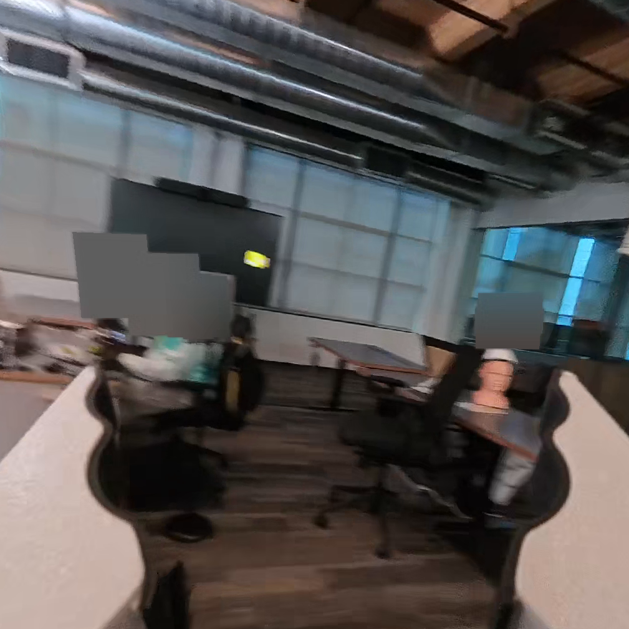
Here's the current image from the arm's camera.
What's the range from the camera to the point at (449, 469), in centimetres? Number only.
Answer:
276.6
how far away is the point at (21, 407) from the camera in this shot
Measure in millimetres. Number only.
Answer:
1710
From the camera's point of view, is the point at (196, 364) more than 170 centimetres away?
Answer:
Yep
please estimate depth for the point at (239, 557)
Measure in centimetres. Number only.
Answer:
210.3
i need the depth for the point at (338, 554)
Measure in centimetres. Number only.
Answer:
224.6
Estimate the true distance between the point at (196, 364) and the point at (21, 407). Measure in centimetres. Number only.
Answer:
94.9
